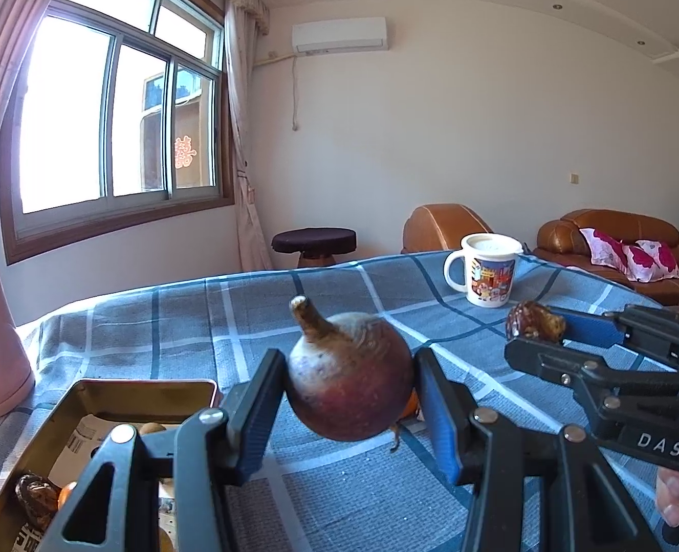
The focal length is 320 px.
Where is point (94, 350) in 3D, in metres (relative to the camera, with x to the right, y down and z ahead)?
(-0.312, 0.094, 0.300)

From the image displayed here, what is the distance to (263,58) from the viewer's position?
2203 millimetres

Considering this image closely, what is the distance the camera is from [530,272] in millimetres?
469

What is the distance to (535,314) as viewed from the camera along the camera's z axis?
0.144 metres

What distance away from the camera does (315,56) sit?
2.164 m

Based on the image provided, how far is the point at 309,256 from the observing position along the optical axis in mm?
2144

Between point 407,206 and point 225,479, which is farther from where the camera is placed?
point 407,206

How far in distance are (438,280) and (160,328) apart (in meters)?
0.424

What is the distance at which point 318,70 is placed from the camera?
2.206 meters

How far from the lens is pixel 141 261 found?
1317 mm

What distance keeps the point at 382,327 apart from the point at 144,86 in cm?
193.0

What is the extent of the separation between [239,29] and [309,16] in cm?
73.4

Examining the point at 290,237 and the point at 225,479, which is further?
the point at 290,237

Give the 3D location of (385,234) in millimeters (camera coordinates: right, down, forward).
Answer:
(371, -343, 2527)

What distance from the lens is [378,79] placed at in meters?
2.169

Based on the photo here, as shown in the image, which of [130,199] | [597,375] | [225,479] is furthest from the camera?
[130,199]

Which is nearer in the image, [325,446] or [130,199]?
[325,446]

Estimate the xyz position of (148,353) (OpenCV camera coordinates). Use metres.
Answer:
(-0.232, 0.093, 0.319)

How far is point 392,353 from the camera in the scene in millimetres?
102

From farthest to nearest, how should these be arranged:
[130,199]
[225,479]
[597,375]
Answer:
[130,199] → [597,375] → [225,479]

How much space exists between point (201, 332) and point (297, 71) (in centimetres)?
259.4

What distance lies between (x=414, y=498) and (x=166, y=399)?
20.3 cm

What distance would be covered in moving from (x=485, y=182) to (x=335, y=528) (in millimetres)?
2623
